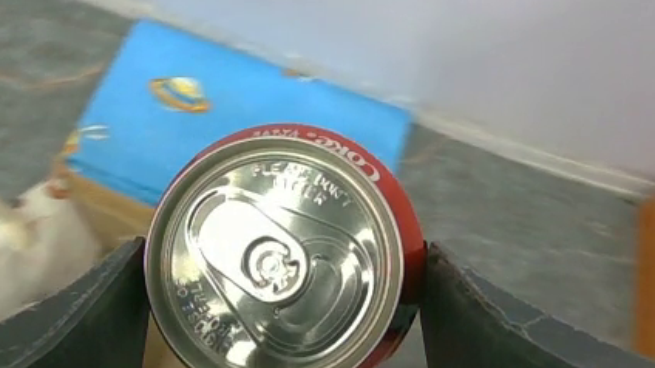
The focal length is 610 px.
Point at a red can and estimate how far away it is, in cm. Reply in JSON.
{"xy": [285, 251], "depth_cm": 12.3}
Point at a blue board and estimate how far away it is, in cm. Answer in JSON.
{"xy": [178, 90], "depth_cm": 56.7}
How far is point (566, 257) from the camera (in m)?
0.555
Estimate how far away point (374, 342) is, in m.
0.122
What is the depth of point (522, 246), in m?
0.555
